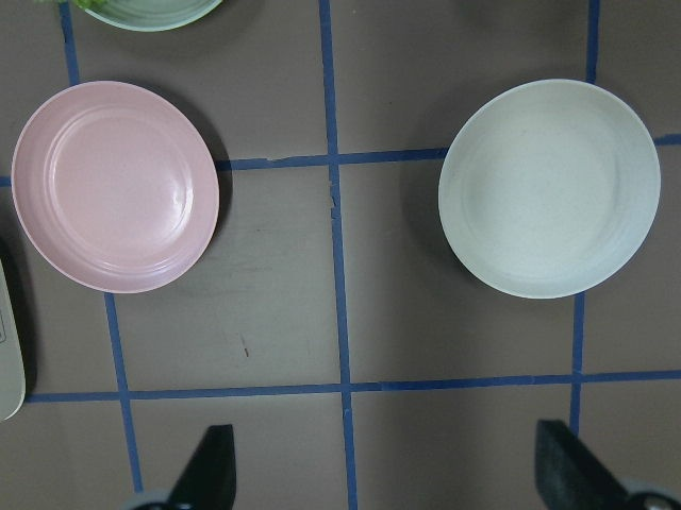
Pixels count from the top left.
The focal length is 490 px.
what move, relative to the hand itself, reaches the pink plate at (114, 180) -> left: 23.8 centimetres, then up: 9.6 centimetres, then forward: 33.2 centimetres
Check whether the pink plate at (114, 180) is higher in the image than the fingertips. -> yes
